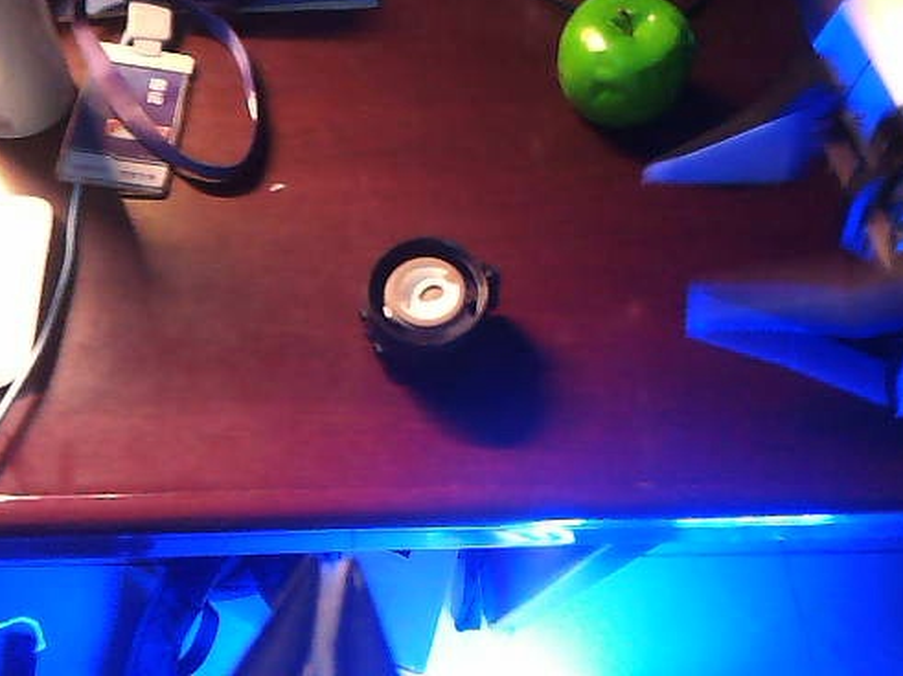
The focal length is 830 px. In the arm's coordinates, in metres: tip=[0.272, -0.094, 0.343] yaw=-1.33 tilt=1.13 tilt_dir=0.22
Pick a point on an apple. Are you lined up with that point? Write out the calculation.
Apple: at (628, 43)
Where the gripper would land if lowered straight down: below the image
Error right in the image ≈ 0.144 m
Error up in the image ≈ 0.357 m
Image right, in the arm's axes = (cos(yaw), sin(yaw)) = (cos(-1.33), sin(-1.33)) = (0.238, -0.971)
Image up, in the arm's axes = (-sin(yaw), cos(yaw)) = (0.971, 0.238)
Move = error right × image right + error up × image up = 0.144 × (0.238, -0.971) + 0.357 × (0.971, 0.238) = (0.381, -0.055) m
Goal = tip + move = (0.272, -0.094) + (0.381, -0.055) = (0.653, -0.149) m
Distance to move = √(0.381² + (-0.055)²) = 0.385 m
Lined up (within 0.02 m)? 0.385 ≥ 0.02, so no
